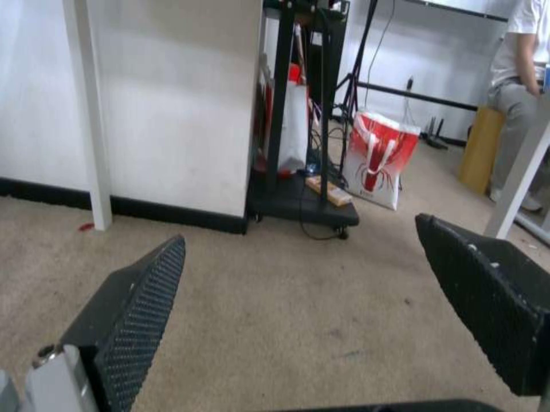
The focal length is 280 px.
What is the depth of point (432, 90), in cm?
279.1
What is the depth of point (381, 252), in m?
1.006
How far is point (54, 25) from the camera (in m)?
0.727
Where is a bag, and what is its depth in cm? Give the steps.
Pixel: (381, 147)
Opposite edges: (347, 149), (403, 167)
Span in pixels = √((403 - 347)² + (167 - 149)²) = 59 px
Real span ≈ 25.7 cm
Depth = focal length · real span / span in pixels = 280 · 25.7 / 59 = 122.0 cm
